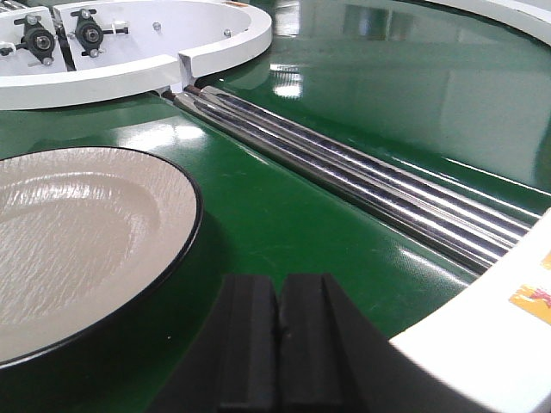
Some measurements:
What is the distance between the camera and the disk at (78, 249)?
30.7 centimetres or so.
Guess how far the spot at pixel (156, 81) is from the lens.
I'd say 59.4 centimetres.
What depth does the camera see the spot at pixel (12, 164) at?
The spot at pixel (12, 164) sits about 34.8 centimetres away.
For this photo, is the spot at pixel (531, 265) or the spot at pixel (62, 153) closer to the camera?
The nearer one is the spot at pixel (531, 265).
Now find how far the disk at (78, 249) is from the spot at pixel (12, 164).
It comes to 10.5 centimetres.
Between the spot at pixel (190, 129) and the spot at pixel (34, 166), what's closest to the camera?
The nearer one is the spot at pixel (34, 166).
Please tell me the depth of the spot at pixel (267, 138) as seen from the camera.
It's about 49.4 centimetres away.
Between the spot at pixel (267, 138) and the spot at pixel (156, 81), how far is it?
It comes to 20.7 centimetres.
